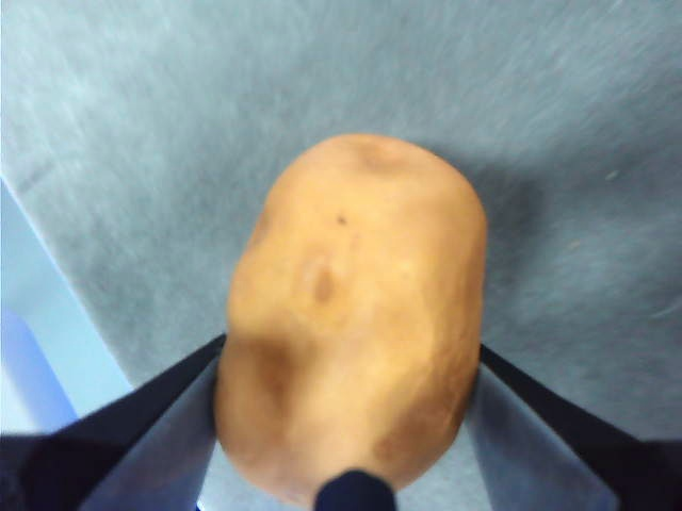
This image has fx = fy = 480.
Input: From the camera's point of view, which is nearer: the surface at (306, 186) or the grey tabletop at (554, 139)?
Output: surface at (306, 186)
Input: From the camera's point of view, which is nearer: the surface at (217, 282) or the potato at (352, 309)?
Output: potato at (352, 309)
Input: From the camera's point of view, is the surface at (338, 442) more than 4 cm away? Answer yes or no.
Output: yes
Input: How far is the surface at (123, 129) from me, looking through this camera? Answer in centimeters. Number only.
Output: 17.8
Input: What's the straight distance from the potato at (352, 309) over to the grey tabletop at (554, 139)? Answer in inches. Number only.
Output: 3.8
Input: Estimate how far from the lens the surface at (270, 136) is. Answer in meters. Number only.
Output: 0.164
